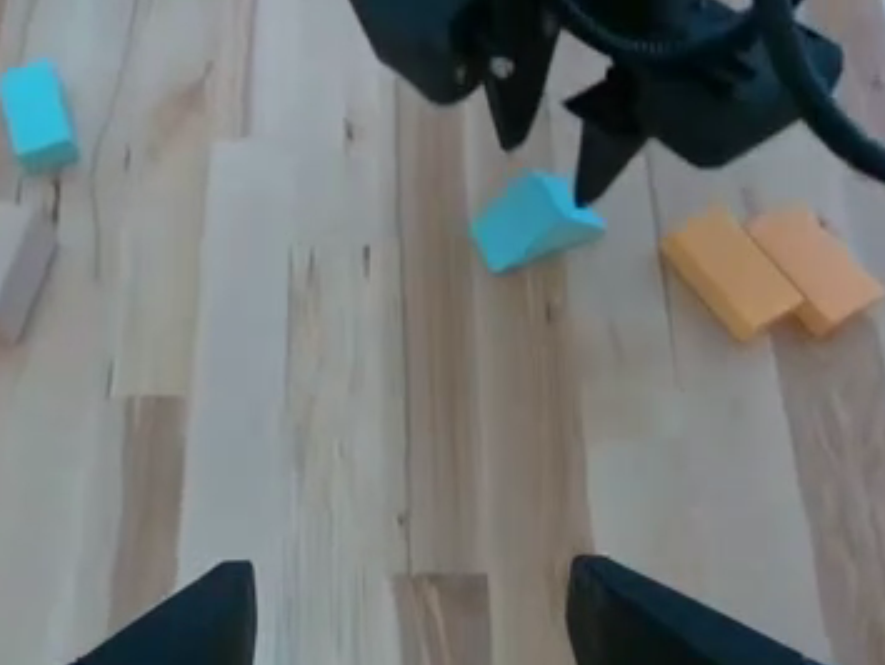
If one sentence says the orange block seen at (713,256) is not left of centre and another says the orange block seen at (713,256) is not right of centre, which sentence is correct, the first or the second?
The first
Using column numbers that increase to the right, is the column of the light blue block seen at (536,221) the bigger number compared with the orange block seen at (713,256)?
No
